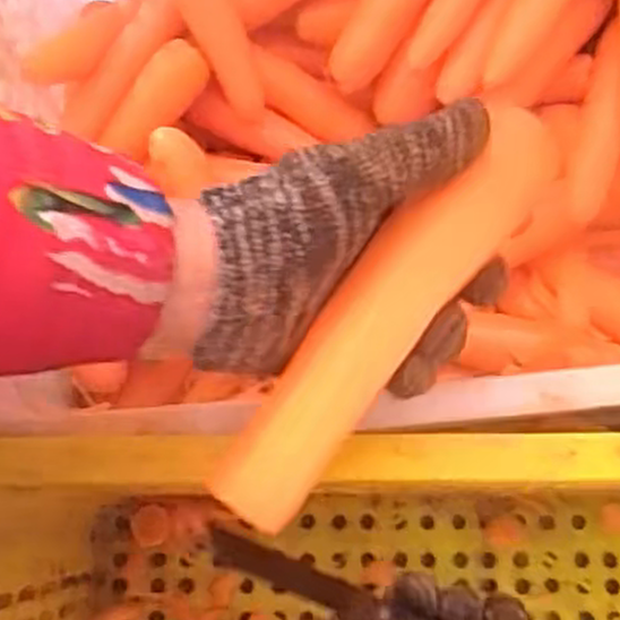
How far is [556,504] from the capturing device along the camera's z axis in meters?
0.64

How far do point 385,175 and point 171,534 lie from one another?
401 mm

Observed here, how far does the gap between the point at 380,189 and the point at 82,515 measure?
383mm

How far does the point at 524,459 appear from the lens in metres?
0.37

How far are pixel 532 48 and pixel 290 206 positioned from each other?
323 millimetres

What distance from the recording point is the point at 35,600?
1.654ft

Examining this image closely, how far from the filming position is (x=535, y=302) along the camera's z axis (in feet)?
1.84

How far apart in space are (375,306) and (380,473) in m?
0.09

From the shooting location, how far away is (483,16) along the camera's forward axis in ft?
1.75

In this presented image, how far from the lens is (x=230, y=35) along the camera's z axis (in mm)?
556

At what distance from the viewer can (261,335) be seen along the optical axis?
304 mm

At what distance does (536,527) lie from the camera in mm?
635

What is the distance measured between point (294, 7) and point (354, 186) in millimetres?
320

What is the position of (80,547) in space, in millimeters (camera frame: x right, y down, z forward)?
(-152, 156, 593)

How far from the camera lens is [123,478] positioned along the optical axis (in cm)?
36.8

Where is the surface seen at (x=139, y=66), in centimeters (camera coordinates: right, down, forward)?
(-10.7, -15.4, 54.9)

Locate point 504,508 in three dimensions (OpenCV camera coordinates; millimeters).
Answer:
(138, 141, 638)
